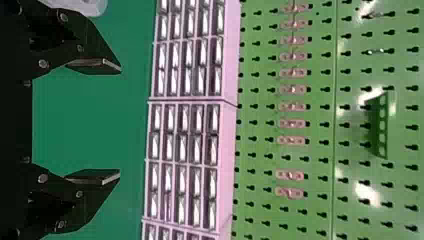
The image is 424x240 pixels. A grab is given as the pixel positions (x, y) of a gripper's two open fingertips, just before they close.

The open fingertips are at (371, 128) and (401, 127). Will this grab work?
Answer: Yes

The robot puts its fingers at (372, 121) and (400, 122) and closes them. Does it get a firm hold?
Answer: Yes

